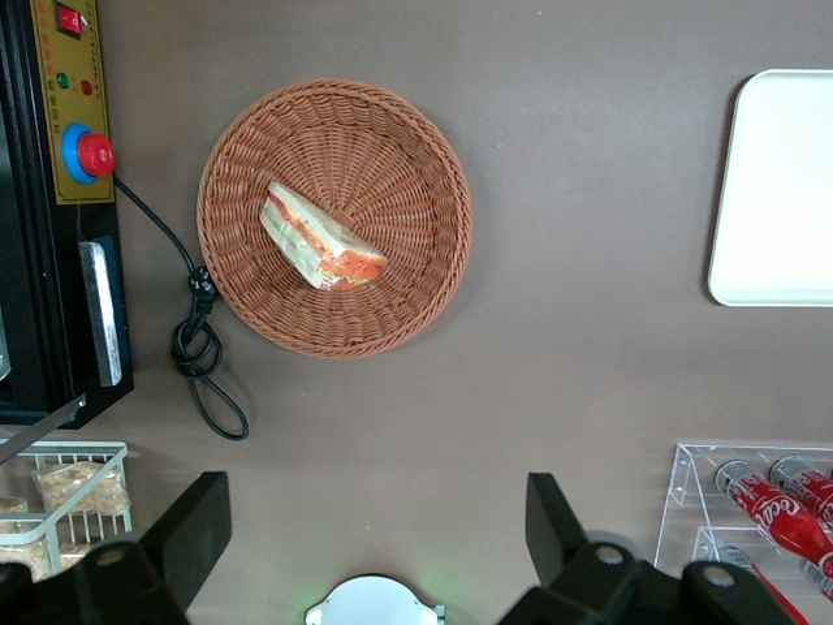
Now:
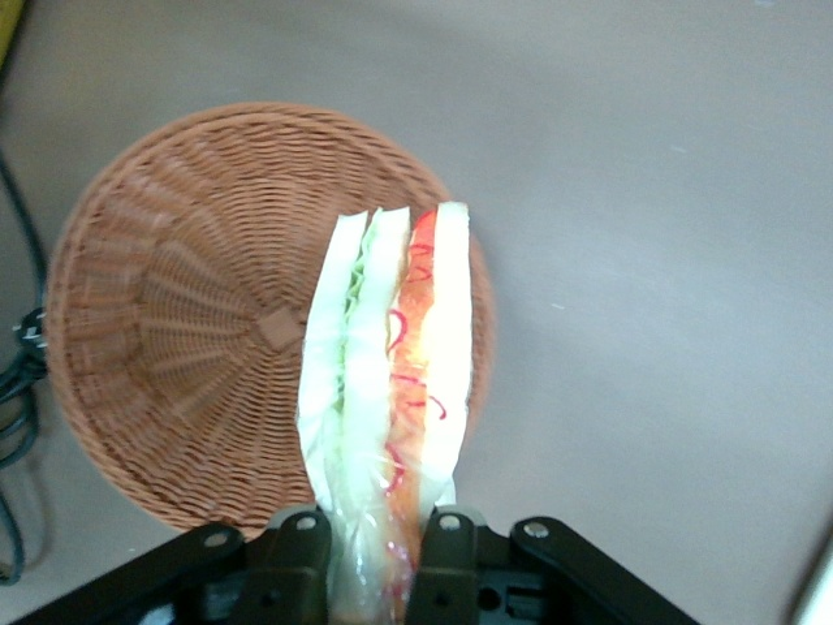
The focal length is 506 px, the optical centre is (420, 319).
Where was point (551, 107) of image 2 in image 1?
[448, 17]
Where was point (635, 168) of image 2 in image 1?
[516, 36]
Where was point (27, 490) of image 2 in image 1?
[230, 382]
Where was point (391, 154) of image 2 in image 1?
[365, 90]
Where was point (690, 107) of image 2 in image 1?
out of view
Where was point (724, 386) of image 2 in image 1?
[619, 155]
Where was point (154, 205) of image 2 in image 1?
[236, 178]
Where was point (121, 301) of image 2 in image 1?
[240, 245]
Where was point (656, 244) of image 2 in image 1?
[546, 81]
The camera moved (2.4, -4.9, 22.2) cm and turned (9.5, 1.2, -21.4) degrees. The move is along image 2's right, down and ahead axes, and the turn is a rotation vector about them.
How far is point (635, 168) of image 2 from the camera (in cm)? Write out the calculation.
Match in image 1: (516, 36)
Lens distortion: small
Without the rotation = (516, 36) rotated by (-9.5, -1.2, 21.4) degrees = (574, 184)
Disparity in x = 574 - 635 = -61 px
Pixels from centre = 574 - 420 = 154 px
Depth = (focal length × move right - pixels from centre × move ahead) / disparity = (506 × 2.4 - 154 × 22.2) / (-61) = (1214.4 - 3418.8) / (-61) = -2204.4 / (-61) = 36.1 cm
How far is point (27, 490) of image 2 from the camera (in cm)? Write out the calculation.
Match in image 1: (230, 382)
Lens distortion: small
Without the rotation = (230, 382) rotated by (-9.5, -1.2, 21.4) degrees = (187, 389)
Disparity in x = 187 - 27 = 160 px
Pixels from centre = 187 - 420 = -233 px
Depth = (focal length × move right - pixels from centre × move ahead) / disparity = (506 × 2.4 - (-233) × 22.2) / 160 = (1214.4 - (-5172.6)) / 160 = 6387 / 160 = 39.9 cm
